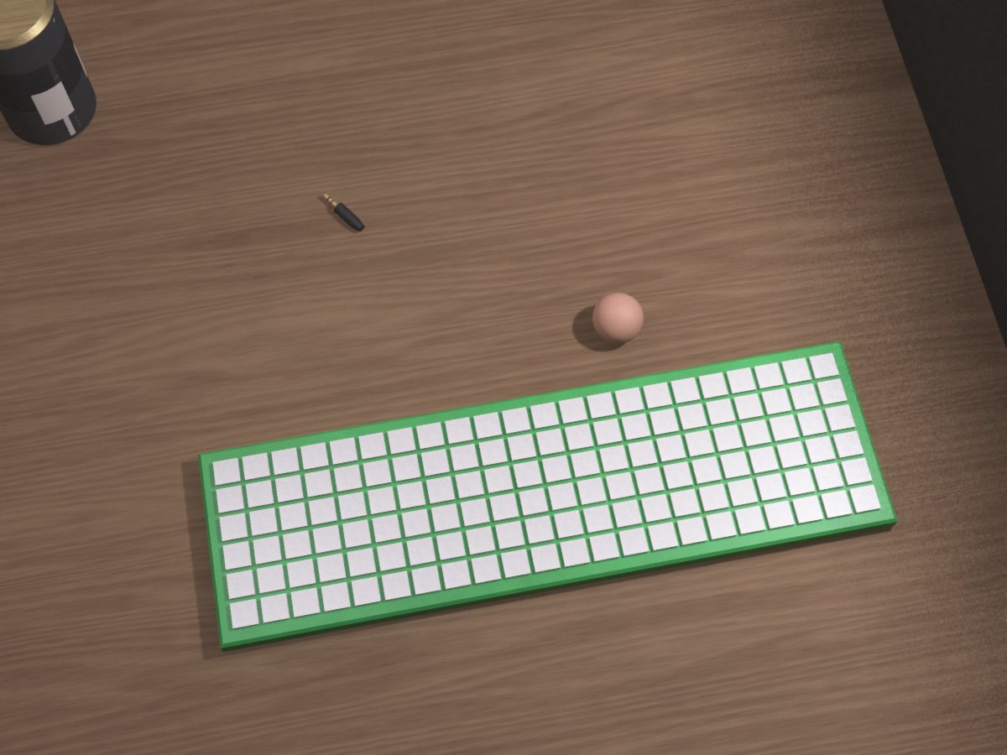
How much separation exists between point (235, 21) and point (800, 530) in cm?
56.4

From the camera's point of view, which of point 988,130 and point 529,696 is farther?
point 988,130

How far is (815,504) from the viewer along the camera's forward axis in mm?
933

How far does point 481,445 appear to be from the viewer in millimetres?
948

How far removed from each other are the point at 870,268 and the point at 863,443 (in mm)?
139

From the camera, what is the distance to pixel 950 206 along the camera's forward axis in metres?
1.042

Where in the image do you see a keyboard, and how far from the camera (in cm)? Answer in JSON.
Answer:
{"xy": [537, 494], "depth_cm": 93.4}

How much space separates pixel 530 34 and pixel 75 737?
1.946 feet

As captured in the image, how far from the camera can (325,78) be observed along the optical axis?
108.3 cm

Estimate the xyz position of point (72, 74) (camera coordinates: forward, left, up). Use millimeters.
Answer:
(1011, 299, 210)

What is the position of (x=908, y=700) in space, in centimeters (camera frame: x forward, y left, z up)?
(89.9, -24.9, -19.9)

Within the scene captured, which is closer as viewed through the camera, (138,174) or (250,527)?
(250,527)

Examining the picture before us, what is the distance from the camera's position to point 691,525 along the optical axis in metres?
0.926

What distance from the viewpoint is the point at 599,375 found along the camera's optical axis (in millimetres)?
987

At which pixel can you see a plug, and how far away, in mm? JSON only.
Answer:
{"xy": [346, 214], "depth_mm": 1026}

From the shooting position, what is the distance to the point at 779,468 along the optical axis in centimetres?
94.5

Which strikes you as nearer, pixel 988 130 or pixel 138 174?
pixel 988 130

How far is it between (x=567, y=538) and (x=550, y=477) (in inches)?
1.64

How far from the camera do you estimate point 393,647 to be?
0.911 meters
